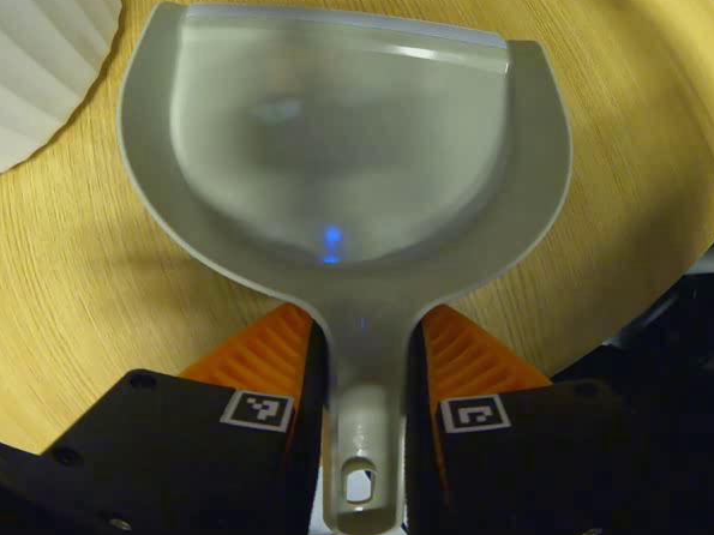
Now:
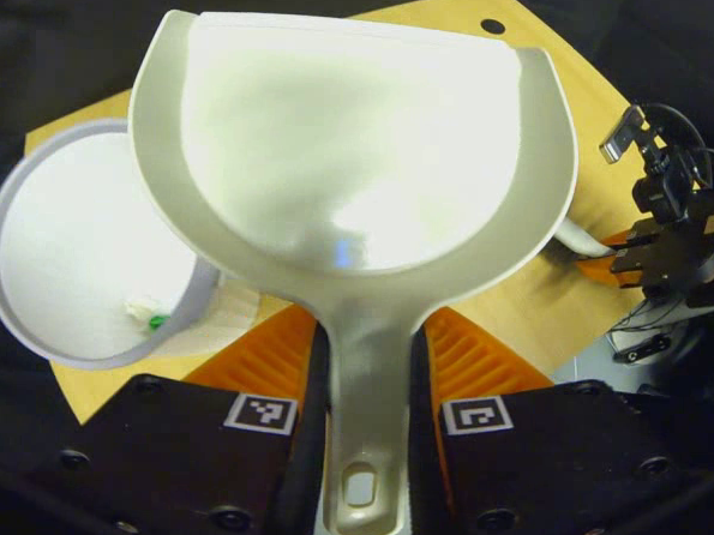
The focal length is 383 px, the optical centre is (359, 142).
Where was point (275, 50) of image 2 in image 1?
moved
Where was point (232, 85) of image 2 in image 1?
moved
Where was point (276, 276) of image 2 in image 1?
moved
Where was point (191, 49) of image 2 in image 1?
moved
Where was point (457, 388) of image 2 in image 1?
on the gripper
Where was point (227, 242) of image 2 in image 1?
moved
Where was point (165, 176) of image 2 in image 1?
moved
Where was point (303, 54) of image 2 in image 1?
moved
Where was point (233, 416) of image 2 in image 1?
on the gripper
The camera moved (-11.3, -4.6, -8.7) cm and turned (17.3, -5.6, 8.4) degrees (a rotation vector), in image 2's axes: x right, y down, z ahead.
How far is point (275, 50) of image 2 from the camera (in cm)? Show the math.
Same point in image 1: it moved, so can't triangulate
Estimated depth ≈ 15.7 cm
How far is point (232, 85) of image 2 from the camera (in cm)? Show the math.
Same point in image 1: it moved, so can't triangulate
Estimated depth ≈ 15.3 cm
